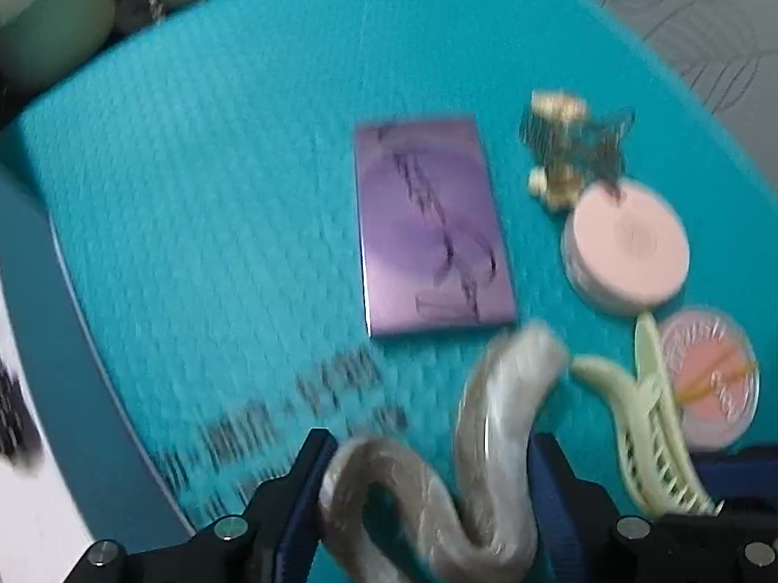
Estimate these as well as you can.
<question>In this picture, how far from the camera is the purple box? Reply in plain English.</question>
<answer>Close to 151 mm.</answer>
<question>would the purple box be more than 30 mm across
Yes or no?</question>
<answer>yes</answer>
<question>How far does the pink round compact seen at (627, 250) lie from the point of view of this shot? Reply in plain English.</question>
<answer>149 mm from the camera.</answer>
